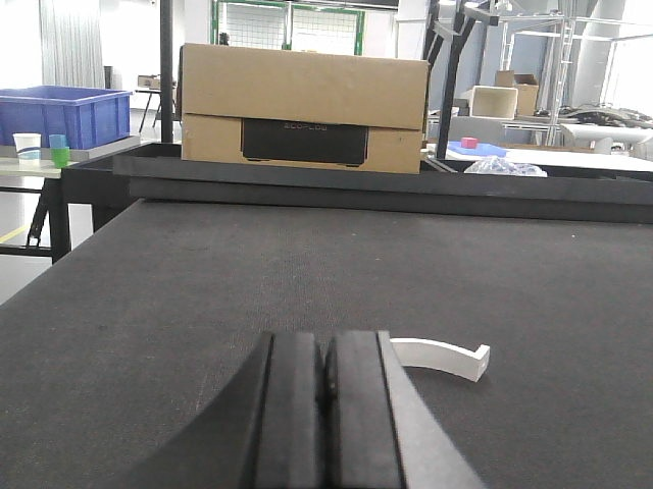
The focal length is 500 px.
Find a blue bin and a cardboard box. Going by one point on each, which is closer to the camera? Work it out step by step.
Blue bin: pixel (92, 116), depth ≈ 150.8 cm
Cardboard box: pixel (259, 106), depth ≈ 92.9 cm
Depths: 92.9 < 150.8
Closer to the camera: cardboard box
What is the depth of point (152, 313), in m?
0.514
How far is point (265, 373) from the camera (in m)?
0.093
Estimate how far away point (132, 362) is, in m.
0.426
